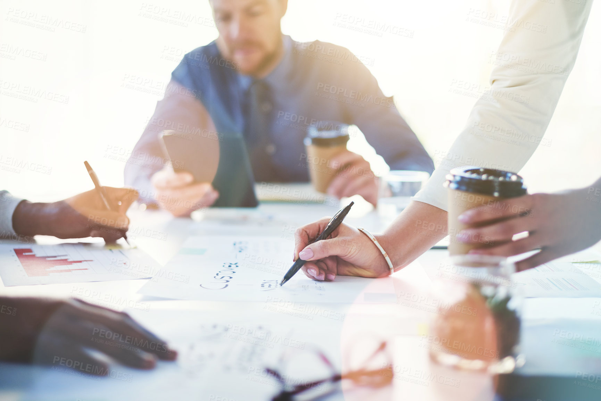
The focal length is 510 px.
Q: Roughly how far is the white paper document at (252, 273) from the takeaway coffee cup at (477, 196) in the actual scene, in inches?
A: 11.2
Q: Check the length of the takeaway coffee cup at (477, 196). Use inches.
A: 3.8
Q: How far is the takeaway coffee cup at (477, 196) from me, looking through this camera, in inches?
A: 19.8
Q: Which object is physically larger, the black ballpoint pen at (319, 238) or the white paper document at (252, 273)?
A: white paper document
